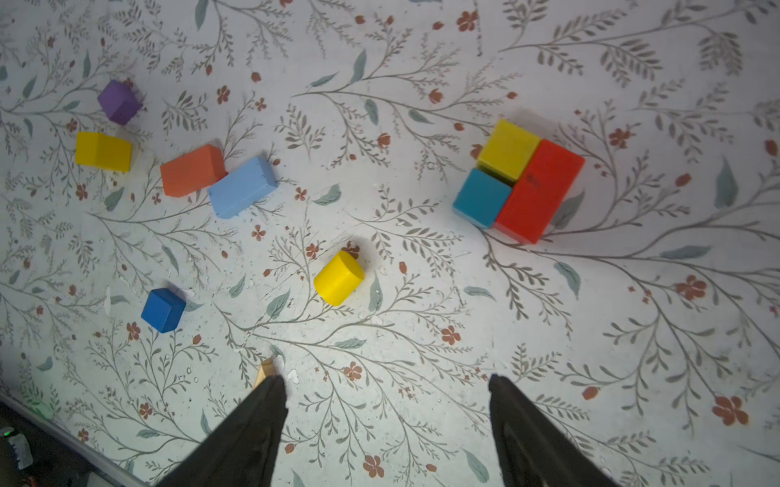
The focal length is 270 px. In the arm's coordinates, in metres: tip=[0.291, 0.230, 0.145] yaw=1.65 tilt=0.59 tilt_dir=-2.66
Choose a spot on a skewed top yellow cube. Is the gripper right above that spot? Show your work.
Skewed top yellow cube: at (510, 147)
Going straight down, the gripper lands at: (425, 313)
Offset right in the image ≈ 0.062 m
Offset up in the image ≈ 0.110 m
Image right, in the arm's axes = (cos(yaw), sin(yaw)) = (cos(1.65), sin(1.65)) = (-0.079, 0.997)
Image up, in the arm's axes = (-sin(yaw), cos(yaw)) = (-0.997, -0.079)
Move = offset right × image right + offset up × image up = 0.062 × (-0.079, 0.997) + 0.110 × (-0.997, -0.079) = (-0.115, 0.053) m
New position = tip + move = (0.291, 0.230) + (-0.115, 0.053) = (0.176, 0.283) m
Distance to move = √((-0.115)² + 0.053²) = 0.127 m
Lined up (within 0.02 m)? 0.127 ≥ 0.02, so no
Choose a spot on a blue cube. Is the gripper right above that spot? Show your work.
Blue cube: at (483, 195)
Going straight down, the gripper lands at: (425, 313)
Offset right in the image ≈ 0.045 m
Offset up in the image ≈ 0.082 m
Image right, in the arm's axes = (cos(yaw), sin(yaw)) = (cos(1.65), sin(1.65)) = (-0.079, 0.997)
Image up, in the arm's axes = (-sin(yaw), cos(yaw)) = (-0.997, -0.079)
Move = offset right × image right + offset up × image up = 0.045 × (-0.079, 0.997) + 0.082 × (-0.997, -0.079) = (-0.085, 0.038) m
New position = tip + move = (0.291, 0.230) + (-0.085, 0.038) = (0.206, 0.268) m
Distance to move = √((-0.085)² + 0.038²) = 0.093 m
Lined up (within 0.02 m)? 0.093 ≥ 0.02, so no
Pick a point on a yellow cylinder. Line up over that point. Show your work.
Yellow cylinder: at (339, 278)
Going straight down, the gripper lands at: (425, 313)
Offset right in the image ≈ -0.061 m
Offset up in the image ≈ 0.029 m
Image right, in the arm's axes = (cos(yaw), sin(yaw)) = (cos(1.65), sin(1.65)) = (-0.079, 0.997)
Image up, in the arm's axes = (-sin(yaw), cos(yaw)) = (-0.997, -0.079)
Move = offset right × image right + offset up × image up = -0.061 × (-0.079, 0.997) + 0.029 × (-0.997, -0.079) = (-0.024, -0.063) m
New position = tip + move = (0.291, 0.230) + (-0.024, -0.063) = (0.267, 0.167) m
Distance to move = √((-0.024)² + (-0.063)²) = 0.067 m
Lined up to begin with (within 0.02 m)? 0.067 ≥ 0.02, so no
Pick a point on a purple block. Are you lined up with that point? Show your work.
Purple block: at (120, 105)
Going straight down, the gripper lands at: (425, 313)
Offset right in the image ≈ -0.309 m
Offset up in the image ≈ 0.192 m
Image right, in the arm's axes = (cos(yaw), sin(yaw)) = (cos(1.65), sin(1.65)) = (-0.079, 0.997)
Image up, in the arm's axes = (-sin(yaw), cos(yaw)) = (-0.997, -0.079)
Move = offset right × image right + offset up × image up = -0.309 × (-0.079, 0.997) + 0.192 × (-0.997, -0.079) = (-0.167, -0.323) m
New position = tip + move = (0.291, 0.230) + (-0.167, -0.323) = (0.124, -0.093) m
Distance to move = √((-0.167)² + (-0.323)²) = 0.364 m
Lined up (within 0.02 m)? 0.364 ≥ 0.02, so no
